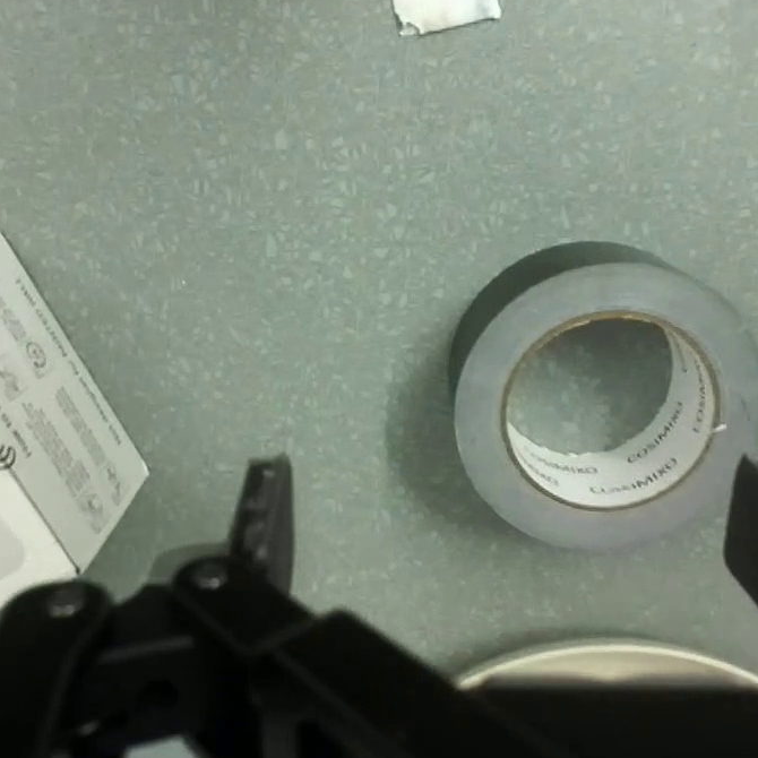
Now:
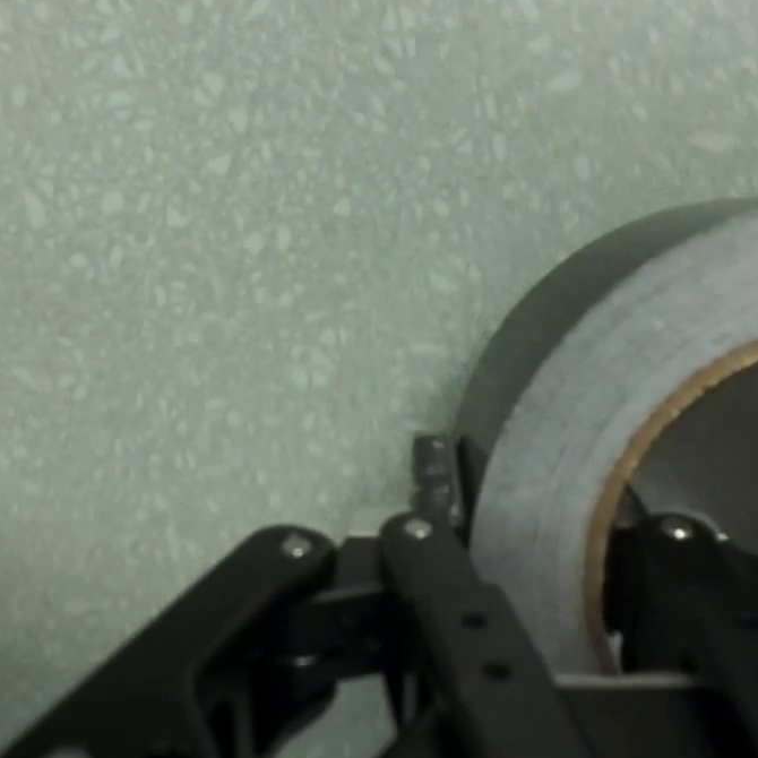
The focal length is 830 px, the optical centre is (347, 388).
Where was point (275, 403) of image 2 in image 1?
[373, 388]
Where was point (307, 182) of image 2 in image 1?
[427, 280]
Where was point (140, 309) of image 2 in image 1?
[315, 319]
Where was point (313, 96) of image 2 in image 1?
[445, 238]
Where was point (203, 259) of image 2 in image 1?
[358, 303]
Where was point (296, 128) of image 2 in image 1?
[431, 251]
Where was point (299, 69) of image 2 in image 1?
[442, 222]
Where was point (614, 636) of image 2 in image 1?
moved
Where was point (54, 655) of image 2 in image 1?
[202, 491]
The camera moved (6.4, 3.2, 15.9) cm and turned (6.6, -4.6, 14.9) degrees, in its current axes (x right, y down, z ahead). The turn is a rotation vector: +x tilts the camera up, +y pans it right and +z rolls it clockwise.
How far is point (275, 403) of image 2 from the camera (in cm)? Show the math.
Match in image 1: (373, 388)
Lens distortion: small
Corrected for the turn = (373, 388) rotated by (-6.6, 4.6, -14.9) degrees = (451, 468)
Parallax in x = 451 - 275 = 176 px
Pixels from centre = 451 - 347 = 104 px
Depth = (focal length * move right - pixels from centre * move ahead) / parallax = (830 * 6.4 - 104 * 15.9) / 176 = (5312 - 1653.6) / 176 = 3658.4 / 176 = 20.8 cm
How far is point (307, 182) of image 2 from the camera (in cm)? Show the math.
Match in image 1: (427, 280)
Lens distortion: small
Corrected for the turn = (427, 280) rotated by (-6.6, 4.6, -14.9) degrees = (475, 349)
Parallax in x = 475 - 307 = 168 px
Pixels from centre = 475 - 347 = 128 px
Depth = (focal length * move right - pixels from centre * move ahead) / parallax = (830 * 6.4 - 128 * 15.9) / 168 = (5312 - 2035.2) / 168 = 3276.8 / 168 = 19.5 cm
